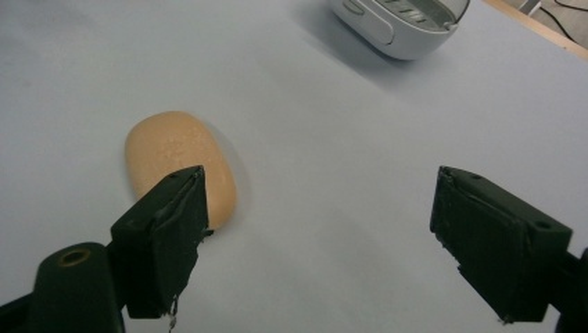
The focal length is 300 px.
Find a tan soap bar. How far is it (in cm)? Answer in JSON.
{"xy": [172, 144], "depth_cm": 19.1}
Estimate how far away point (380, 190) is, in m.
0.22
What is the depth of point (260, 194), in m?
0.21
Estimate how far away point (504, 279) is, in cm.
6.7
